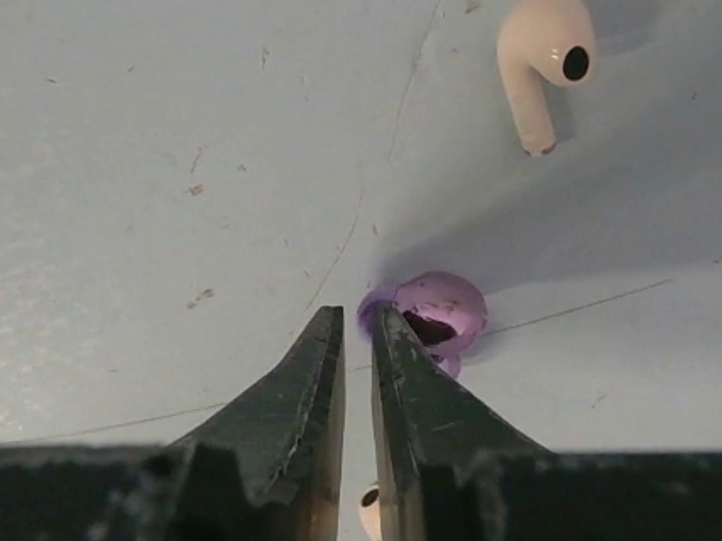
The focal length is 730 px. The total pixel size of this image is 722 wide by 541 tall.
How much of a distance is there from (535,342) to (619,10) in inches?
2.89

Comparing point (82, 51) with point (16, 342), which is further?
point (16, 342)

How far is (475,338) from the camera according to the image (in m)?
0.162

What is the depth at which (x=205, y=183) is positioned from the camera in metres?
0.146

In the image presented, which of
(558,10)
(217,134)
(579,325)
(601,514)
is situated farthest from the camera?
(579,325)

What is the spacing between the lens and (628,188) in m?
0.144

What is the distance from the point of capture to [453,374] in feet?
0.543

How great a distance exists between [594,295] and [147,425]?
11.1cm

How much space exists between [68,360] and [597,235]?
12.3 centimetres

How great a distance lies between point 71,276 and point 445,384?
96mm

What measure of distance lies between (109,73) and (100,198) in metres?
0.027

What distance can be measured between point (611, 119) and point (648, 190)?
0.018m

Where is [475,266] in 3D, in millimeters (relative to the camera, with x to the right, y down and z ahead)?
(24, -1, 155)

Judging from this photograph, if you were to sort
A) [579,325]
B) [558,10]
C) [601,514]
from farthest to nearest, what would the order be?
[579,325] → [558,10] → [601,514]

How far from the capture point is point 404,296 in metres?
0.156

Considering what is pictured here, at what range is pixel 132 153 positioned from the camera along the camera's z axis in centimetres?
14.3

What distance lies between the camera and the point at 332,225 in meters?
0.150

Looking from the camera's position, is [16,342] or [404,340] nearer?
[404,340]

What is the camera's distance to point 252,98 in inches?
5.38

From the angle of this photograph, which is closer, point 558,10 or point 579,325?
point 558,10

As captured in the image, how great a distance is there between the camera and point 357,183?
14.5 centimetres

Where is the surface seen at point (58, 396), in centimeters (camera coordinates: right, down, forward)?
(-7.4, 3.1, 17.8)

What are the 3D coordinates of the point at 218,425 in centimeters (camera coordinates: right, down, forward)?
(-1.7, 1.8, 8.7)
